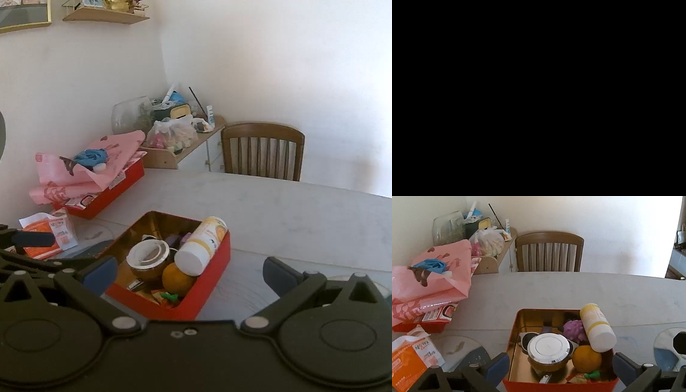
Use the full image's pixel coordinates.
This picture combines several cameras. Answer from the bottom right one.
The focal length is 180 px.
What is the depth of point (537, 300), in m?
0.522
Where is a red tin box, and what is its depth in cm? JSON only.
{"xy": [558, 388], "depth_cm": 24.8}
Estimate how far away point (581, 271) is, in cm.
136.1
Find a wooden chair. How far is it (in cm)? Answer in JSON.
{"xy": [549, 252], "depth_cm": 119.5}
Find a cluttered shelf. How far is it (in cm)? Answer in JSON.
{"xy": [486, 248], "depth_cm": 66.9}
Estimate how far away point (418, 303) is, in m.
0.281
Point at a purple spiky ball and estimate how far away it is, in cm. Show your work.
Location: (575, 331)
Edges: (569, 320), (577, 343)
Span in pixels = √((577 - 569)² + (343 - 320)²) = 24 px
Actual span ≈ 4.9 cm
Distance from the camera = focal length × actual span / span in pixels = 180 × 4.9 / 24 = 36.8 cm
